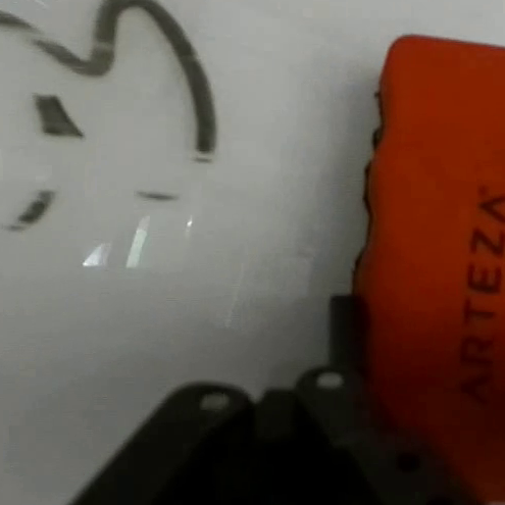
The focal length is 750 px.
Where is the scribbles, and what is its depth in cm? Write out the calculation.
Position in the image: (57, 117)
Edges: (38, 95), (65, 137)
Span in the image = √((65 - 38)² + (137 - 95)²) = 50 px
Real span ≈ 1.0 cm
Depth = focal length × real span / span in the image = 750 × 1.0 / 50 = 15.0 cm
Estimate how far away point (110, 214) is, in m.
0.167
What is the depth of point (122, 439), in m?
0.168
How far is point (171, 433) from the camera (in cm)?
10.9
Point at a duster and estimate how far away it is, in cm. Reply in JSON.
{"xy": [493, 255], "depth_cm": 15.5}
